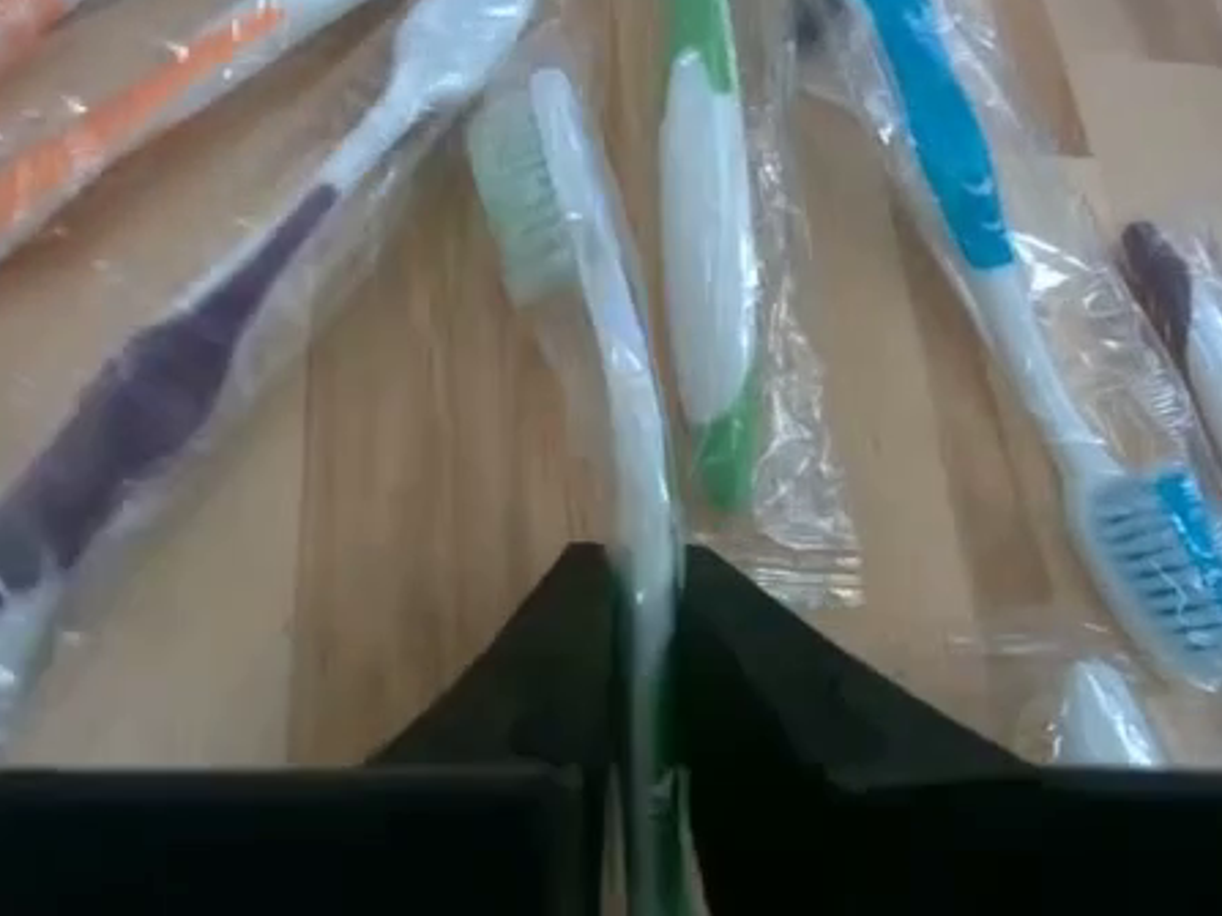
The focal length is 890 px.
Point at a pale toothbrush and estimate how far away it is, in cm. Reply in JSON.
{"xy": [709, 203], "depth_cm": 11.6}
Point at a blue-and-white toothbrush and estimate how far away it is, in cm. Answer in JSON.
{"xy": [1146, 529], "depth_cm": 11.4}
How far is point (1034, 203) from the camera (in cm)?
13.6
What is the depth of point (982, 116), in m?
0.14
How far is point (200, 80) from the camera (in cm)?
11.6
